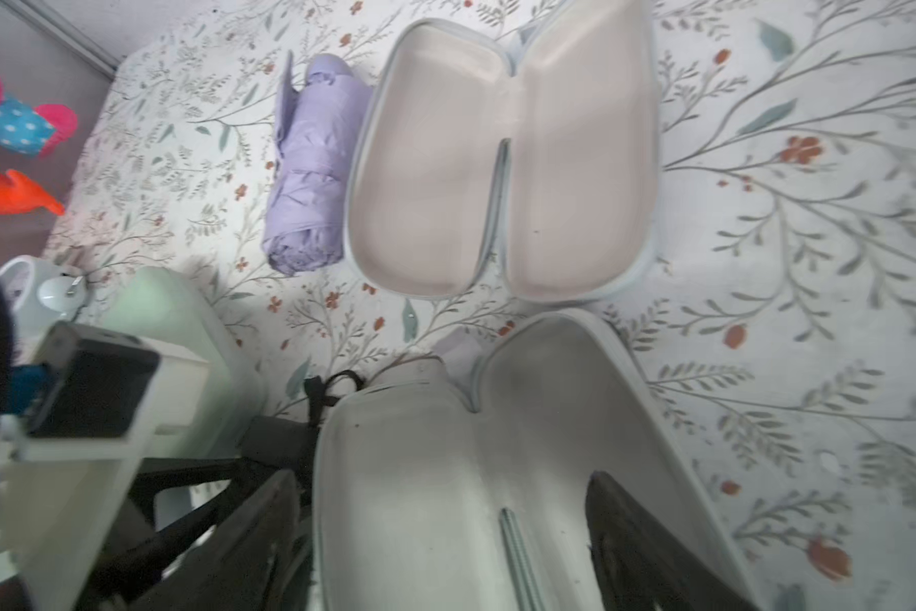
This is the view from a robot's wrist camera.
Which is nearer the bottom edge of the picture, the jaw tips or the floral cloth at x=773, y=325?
The jaw tips.

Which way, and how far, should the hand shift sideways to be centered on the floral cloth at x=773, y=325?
0.148 m to the right.

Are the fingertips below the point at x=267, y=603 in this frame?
No.

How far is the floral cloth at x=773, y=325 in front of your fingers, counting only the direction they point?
0.071 m.

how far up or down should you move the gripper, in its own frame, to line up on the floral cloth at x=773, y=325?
0.010 m up.

